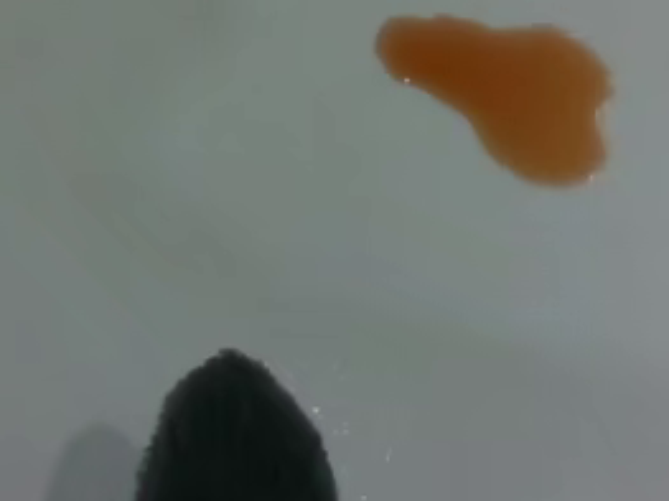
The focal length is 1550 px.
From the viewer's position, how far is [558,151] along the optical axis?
293 mm

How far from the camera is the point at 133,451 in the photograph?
23.3 cm

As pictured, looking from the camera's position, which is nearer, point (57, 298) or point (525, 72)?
point (57, 298)

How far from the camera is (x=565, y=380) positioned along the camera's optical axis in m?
0.269

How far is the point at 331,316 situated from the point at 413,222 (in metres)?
0.026

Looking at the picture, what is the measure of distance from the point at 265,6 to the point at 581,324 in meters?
0.080

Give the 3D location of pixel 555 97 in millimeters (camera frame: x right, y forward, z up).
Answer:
(42, 299, 29)

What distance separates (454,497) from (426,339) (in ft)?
0.089

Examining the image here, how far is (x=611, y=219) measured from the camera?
290 mm

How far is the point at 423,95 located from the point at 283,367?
66mm

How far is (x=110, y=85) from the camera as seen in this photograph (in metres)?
0.264

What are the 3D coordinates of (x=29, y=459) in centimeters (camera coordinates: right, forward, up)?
(-4.5, 22.7, -3.1)

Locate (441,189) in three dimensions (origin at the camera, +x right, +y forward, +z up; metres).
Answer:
(0.019, 0.279, 0.011)

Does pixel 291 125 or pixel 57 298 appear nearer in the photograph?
pixel 57 298

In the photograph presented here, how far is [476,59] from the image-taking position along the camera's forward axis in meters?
0.297

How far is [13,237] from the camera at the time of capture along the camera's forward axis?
0.796 feet

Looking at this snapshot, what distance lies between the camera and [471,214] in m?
0.278

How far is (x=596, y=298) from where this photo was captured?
28.0cm

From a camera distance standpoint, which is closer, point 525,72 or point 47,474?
point 47,474

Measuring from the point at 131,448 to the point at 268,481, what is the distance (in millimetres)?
37

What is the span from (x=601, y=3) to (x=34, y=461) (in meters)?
0.155
